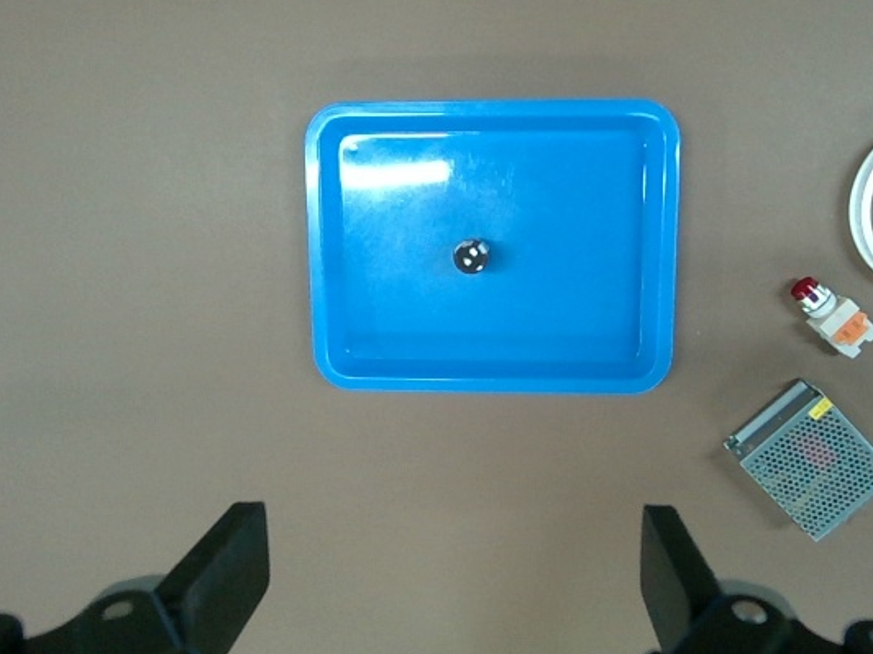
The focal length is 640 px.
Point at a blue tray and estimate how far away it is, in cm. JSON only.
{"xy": [557, 190], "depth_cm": 59.5}
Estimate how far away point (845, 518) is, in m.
0.59
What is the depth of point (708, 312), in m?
0.61
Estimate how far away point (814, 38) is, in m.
0.56
